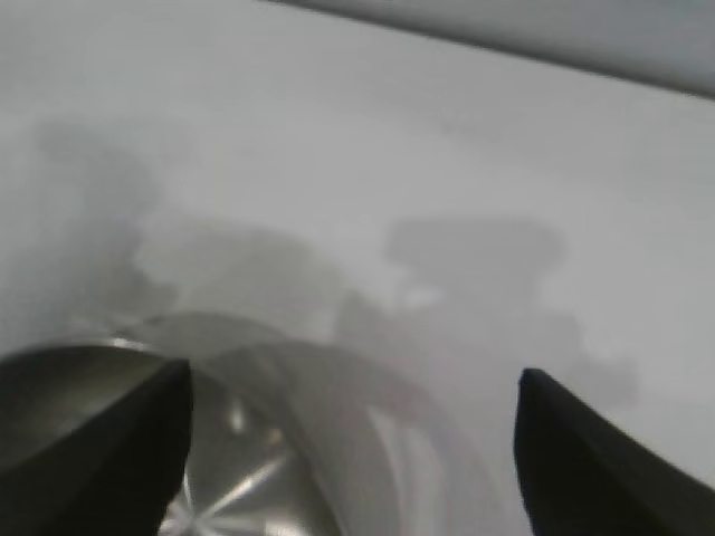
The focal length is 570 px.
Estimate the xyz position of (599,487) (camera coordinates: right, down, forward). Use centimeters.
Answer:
(3.6, 3.5, 8.6)

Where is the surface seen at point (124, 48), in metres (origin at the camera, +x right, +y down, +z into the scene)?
(-0.163, -0.143, 0.400)

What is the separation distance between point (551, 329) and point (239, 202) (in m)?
0.205

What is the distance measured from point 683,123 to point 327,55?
0.704 feet

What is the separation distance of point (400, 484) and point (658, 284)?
0.596ft

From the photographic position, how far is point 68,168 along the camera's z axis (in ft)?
1.288

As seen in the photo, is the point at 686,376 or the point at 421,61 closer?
the point at 686,376

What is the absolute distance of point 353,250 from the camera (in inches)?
13.77

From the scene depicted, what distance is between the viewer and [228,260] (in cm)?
36.5

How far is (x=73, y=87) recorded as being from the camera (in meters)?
0.405

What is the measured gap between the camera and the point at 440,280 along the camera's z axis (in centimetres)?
33.8

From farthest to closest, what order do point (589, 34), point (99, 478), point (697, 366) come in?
point (589, 34) → point (697, 366) → point (99, 478)

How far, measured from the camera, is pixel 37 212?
1.275 ft

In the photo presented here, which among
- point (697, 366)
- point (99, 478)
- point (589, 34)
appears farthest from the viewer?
point (589, 34)

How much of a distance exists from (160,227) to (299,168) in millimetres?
100

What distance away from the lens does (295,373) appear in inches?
13.72

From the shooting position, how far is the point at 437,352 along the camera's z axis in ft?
1.095

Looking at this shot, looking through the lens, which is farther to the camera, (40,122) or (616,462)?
(40,122)

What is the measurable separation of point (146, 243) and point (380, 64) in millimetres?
190

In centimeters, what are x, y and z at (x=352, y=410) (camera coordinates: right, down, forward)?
(-0.5, 9.2, 33.9)

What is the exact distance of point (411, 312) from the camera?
0.339 m

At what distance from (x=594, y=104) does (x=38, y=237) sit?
1.187 ft
